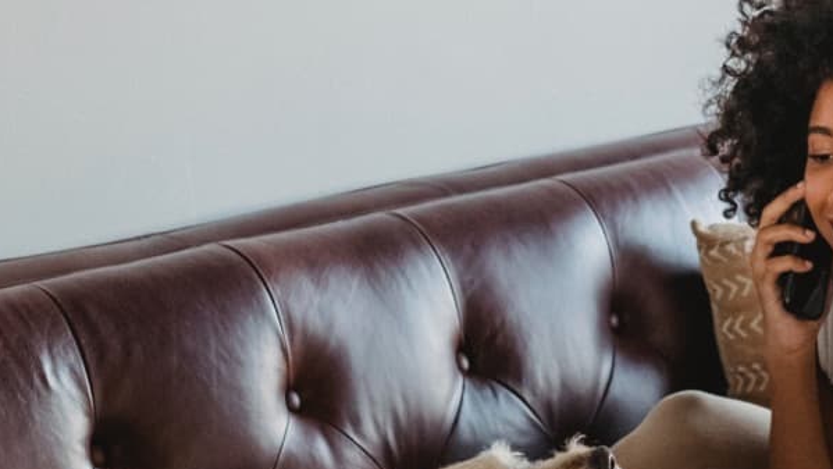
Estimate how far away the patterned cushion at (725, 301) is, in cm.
261.7
